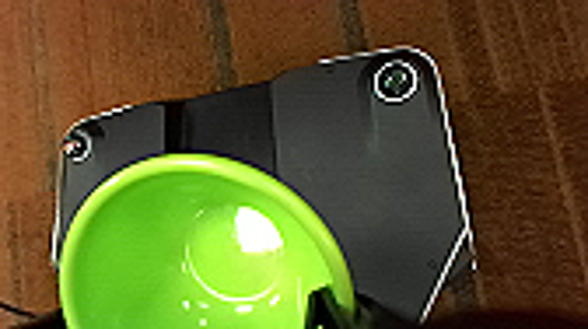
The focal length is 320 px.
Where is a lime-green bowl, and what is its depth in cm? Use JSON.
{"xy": [201, 250], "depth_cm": 16.8}
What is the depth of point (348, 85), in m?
0.435
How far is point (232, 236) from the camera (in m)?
0.167
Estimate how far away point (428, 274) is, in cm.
38.1
